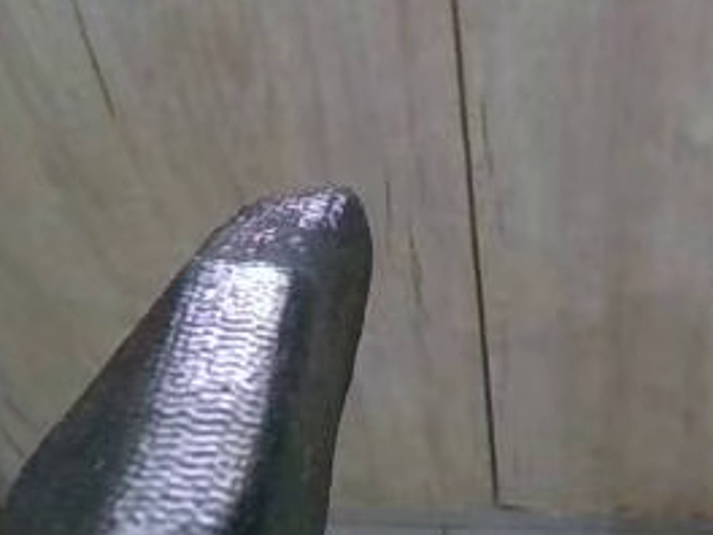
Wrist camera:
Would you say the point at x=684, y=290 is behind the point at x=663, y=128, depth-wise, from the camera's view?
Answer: Yep
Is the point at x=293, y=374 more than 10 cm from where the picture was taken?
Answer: Nope
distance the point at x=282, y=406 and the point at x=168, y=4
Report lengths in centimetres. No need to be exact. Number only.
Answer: 47
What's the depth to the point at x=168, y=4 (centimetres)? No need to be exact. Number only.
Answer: 52
